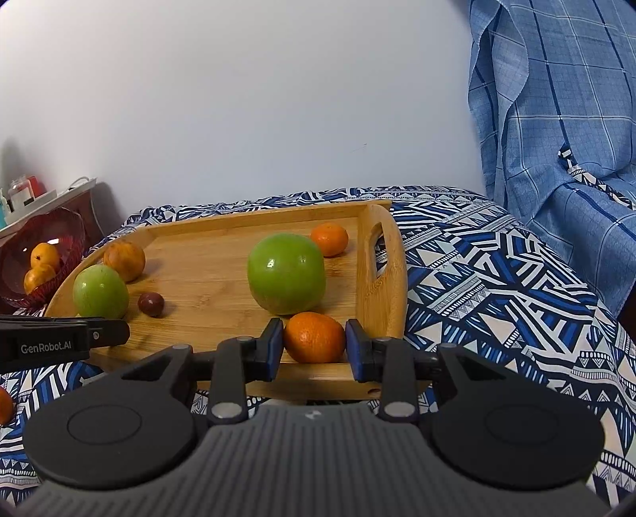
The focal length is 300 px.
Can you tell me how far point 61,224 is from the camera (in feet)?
1.325

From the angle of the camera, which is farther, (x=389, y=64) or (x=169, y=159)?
(x=169, y=159)

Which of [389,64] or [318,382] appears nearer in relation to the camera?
[318,382]

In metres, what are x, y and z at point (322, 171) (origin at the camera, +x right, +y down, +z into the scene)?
(0.016, -0.172, 0.606)

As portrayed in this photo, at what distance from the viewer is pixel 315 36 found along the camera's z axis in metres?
0.469

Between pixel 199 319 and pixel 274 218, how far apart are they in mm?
183

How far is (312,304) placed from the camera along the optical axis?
0.199 metres

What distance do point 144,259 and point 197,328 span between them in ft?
0.477

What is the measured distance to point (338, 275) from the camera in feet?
0.829

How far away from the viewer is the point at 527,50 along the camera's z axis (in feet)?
1.056

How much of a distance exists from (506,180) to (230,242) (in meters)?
0.493

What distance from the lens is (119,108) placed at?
21.87 inches

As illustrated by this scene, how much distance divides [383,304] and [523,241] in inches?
9.92

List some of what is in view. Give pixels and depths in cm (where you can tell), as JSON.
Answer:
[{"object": "wooden tray", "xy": [207, 278], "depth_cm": 27.6}, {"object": "tangerine", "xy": [314, 337], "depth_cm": 15.1}, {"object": "blue curtain", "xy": [557, 119]}]

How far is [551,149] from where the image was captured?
0.377 m

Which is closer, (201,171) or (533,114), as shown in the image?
(533,114)

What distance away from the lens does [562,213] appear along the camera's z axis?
33.3cm

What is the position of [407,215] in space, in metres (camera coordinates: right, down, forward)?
(0.124, -0.052, 0.386)
